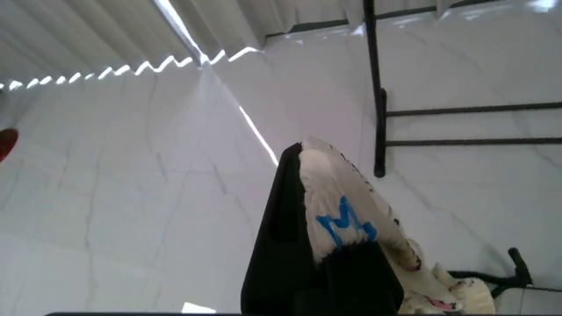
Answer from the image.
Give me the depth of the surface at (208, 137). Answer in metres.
Maybe 1.45 metres.
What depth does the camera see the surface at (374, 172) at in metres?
About 1.06 metres from the camera.
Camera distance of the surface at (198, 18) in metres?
1.52 metres or so.
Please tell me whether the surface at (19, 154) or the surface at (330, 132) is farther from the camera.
It would be the surface at (19, 154).
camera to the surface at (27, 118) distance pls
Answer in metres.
The depth is 2.17 metres.
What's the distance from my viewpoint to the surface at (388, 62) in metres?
The camera is 1.31 metres from the surface at (388, 62).
